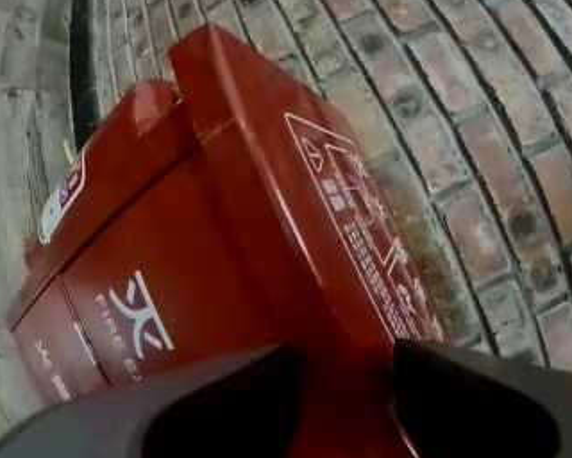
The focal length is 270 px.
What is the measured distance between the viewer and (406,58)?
0.857ft

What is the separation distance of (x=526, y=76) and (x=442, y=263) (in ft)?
0.808

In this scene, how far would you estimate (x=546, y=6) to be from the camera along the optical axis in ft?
0.560

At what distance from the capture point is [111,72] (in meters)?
0.508

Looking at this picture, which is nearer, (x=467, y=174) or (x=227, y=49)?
(x=227, y=49)

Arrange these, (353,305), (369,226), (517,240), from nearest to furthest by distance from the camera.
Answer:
(353,305) < (369,226) < (517,240)

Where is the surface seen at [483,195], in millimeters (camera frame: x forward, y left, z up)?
(244, -215, 35)

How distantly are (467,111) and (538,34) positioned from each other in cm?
14.7

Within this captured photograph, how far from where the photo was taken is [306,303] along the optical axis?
100 mm

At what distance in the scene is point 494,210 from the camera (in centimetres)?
24.0

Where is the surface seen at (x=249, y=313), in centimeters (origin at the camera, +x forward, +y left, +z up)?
(11.6, 1.6, -3.7)

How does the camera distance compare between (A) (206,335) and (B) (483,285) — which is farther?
(B) (483,285)

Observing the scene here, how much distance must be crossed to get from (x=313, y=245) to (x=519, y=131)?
0.292 meters

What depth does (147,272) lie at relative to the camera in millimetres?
135

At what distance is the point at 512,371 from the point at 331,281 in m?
0.067

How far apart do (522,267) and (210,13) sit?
59.0 centimetres

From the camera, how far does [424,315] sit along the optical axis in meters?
0.167

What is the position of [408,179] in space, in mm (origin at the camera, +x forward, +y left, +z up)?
(279, -137, 56)

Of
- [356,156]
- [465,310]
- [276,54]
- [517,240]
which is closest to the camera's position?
[356,156]

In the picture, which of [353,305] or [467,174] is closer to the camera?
[353,305]

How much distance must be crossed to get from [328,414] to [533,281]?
0.289m

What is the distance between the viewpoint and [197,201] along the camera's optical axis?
0.119m

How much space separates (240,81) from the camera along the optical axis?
10.5 centimetres
